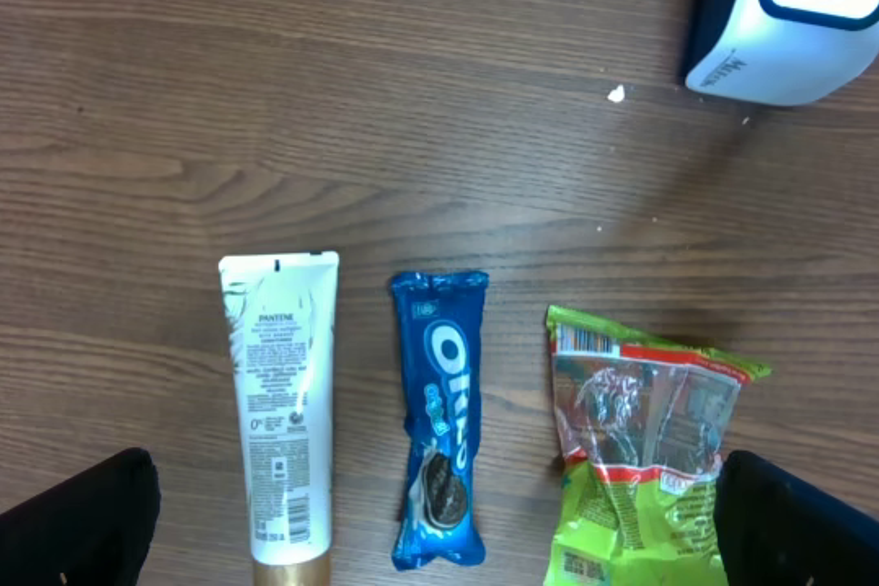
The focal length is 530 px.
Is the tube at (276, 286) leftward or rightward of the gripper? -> From what I can see, left.
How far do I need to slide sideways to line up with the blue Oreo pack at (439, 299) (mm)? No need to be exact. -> It's 7mm to the right.
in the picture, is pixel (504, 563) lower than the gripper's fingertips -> Yes.
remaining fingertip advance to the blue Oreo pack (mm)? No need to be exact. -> Approx. 223mm.
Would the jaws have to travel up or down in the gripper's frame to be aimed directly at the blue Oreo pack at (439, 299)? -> The gripper should go down.
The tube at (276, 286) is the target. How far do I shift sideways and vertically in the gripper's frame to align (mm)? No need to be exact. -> The gripper should go 98mm to the left and 73mm down.
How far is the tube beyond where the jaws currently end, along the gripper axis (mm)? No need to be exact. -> About 236mm along the axis.
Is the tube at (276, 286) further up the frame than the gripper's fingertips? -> Yes.
